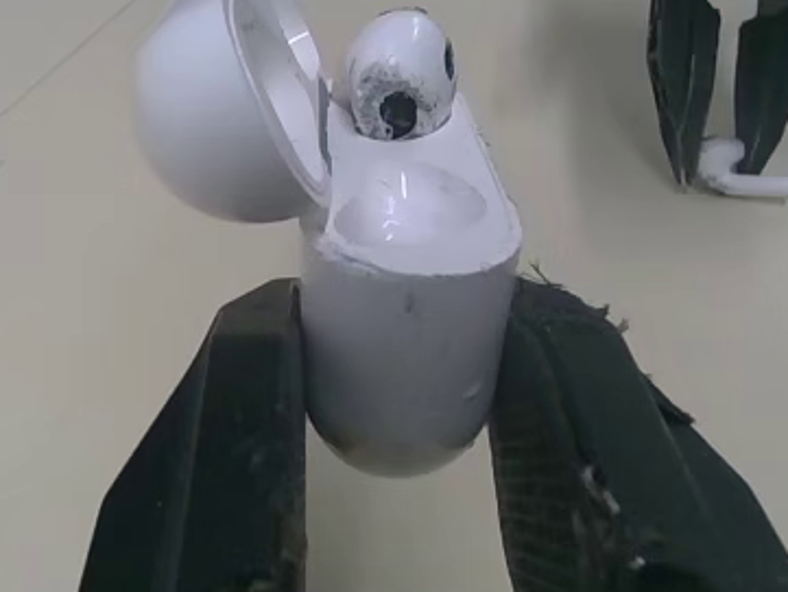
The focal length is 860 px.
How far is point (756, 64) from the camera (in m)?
0.254
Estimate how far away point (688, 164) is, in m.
0.262
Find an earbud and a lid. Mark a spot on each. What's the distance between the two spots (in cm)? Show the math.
Earbud: at (398, 70), depth ~ 8.3 cm
Lid: at (232, 92), depth ~ 7.0 cm
Gap in the image plane ~ 1.5 cm
Depth gap = 8.3 - 7.0 = 1.3 cm
Straight-line distance = sqrt(gap in the image plane**2 + depth gap**2) = sqrt(1.5**2 + 1.3**2) = 2.0 cm
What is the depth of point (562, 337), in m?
0.076
